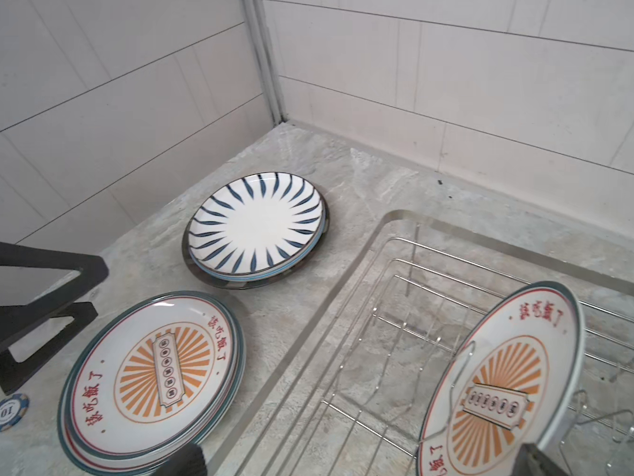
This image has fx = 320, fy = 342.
> How far must you still advance to be level with the dish rack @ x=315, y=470 in cm? Just the number.
13.8
> Check the distance from my fingertips to the top plate @ x=255, y=224. Measure in cm. Just the number.
43.8
> How far in front of the end effector tip, along its axis, is the orange sunburst @ x=138, y=405 in cm? Just the number.
19.5
> Report the horizontal and vertical correction that brings the gripper in line with the dish rack. Measure in cm. Just the number. Use signs: + is right and up.
[-3.9, -21.2]
> The gripper must shift which way to line up with the orange sunburst @ x=138, y=405, left or right?
left
